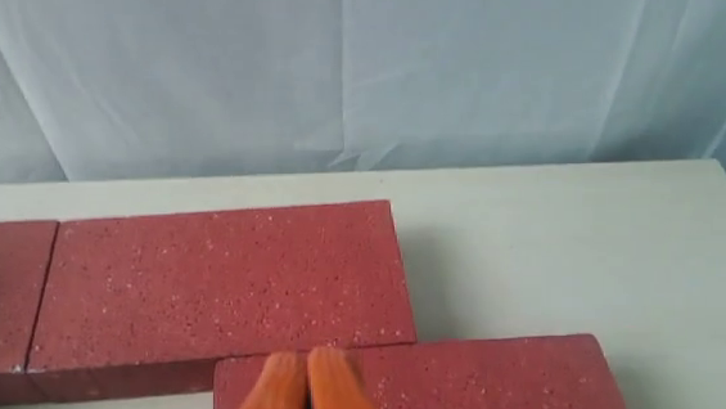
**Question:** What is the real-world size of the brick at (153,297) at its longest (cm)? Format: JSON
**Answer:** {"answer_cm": 23.2}

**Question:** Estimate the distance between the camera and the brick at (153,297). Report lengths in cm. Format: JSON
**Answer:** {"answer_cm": 40.9}

